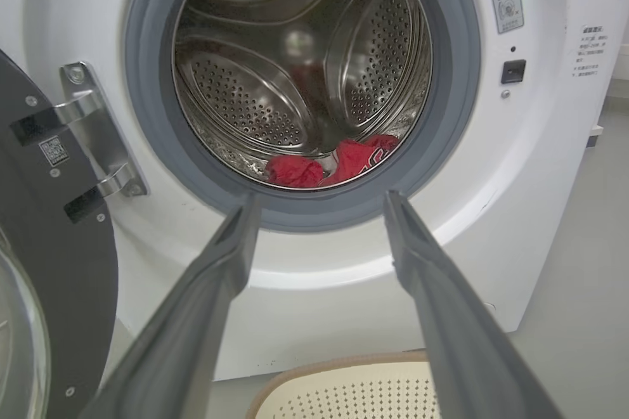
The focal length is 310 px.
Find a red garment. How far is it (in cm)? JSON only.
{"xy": [295, 172], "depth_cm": 54.1}
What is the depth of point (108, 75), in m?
0.284
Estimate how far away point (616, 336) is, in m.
0.532
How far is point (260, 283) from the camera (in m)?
0.419
